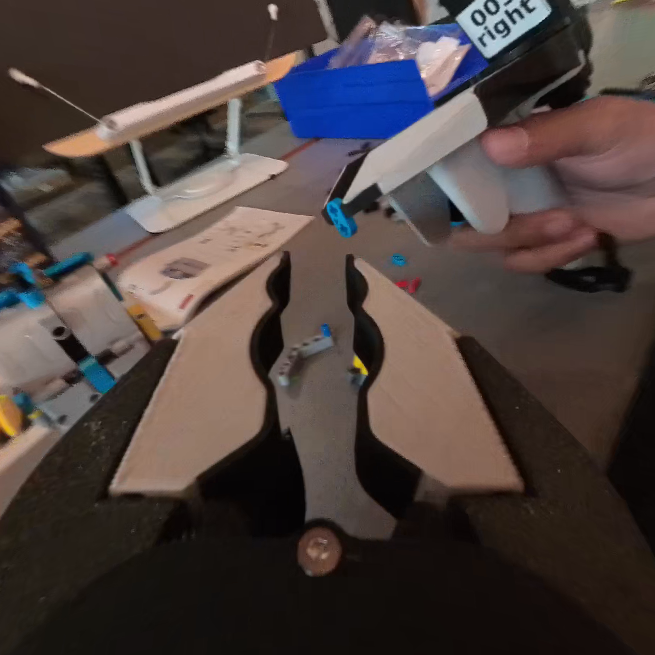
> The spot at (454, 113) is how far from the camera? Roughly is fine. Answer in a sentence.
The distance from the camera to the spot at (454, 113) is 14 cm.
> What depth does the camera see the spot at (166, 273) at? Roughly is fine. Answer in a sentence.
The spot at (166, 273) has a depth from the camera of 38 cm.
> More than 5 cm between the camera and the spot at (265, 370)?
yes
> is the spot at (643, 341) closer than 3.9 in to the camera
no
